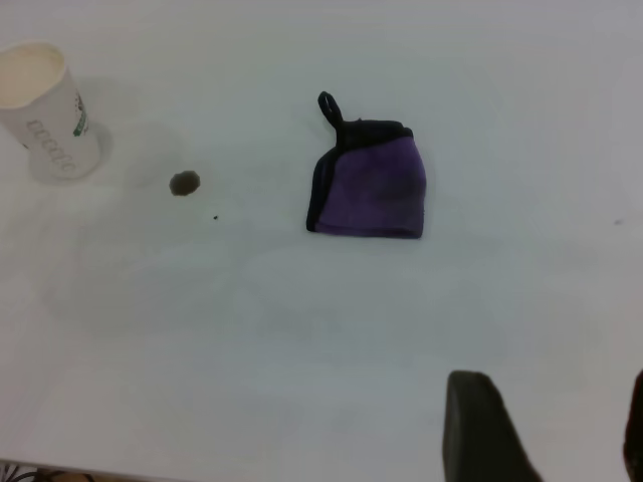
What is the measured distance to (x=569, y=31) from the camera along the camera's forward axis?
2.220 feet

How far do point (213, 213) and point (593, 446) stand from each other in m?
0.378

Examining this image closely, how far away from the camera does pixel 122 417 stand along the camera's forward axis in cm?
49.4

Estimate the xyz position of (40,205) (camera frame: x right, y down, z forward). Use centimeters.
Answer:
(-27.7, -4.1, 61.9)

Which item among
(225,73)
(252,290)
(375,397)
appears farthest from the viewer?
(225,73)

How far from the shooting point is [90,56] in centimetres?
73.2

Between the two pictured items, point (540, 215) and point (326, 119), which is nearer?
point (540, 215)

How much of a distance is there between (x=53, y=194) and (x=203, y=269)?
7.49 inches

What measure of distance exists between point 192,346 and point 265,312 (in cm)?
6.8

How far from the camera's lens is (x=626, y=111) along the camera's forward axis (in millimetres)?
609

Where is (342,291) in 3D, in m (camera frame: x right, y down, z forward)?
(0.023, 0.040, 0.534)

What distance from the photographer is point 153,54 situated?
0.723 m

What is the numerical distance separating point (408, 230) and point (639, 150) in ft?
0.784

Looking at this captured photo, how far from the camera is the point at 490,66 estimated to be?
0.660 metres

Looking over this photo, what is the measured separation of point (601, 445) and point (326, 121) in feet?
1.284

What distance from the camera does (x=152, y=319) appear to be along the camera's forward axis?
53.8cm

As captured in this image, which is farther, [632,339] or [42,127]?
[42,127]

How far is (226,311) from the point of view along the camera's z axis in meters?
0.535

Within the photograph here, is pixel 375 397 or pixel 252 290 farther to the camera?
pixel 252 290

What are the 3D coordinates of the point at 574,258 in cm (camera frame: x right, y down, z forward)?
(22.2, 1.1, 53.0)

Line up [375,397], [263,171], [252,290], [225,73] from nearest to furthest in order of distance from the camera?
[375,397] < [252,290] < [263,171] < [225,73]

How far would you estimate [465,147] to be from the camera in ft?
1.987

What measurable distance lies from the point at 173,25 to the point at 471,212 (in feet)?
1.430
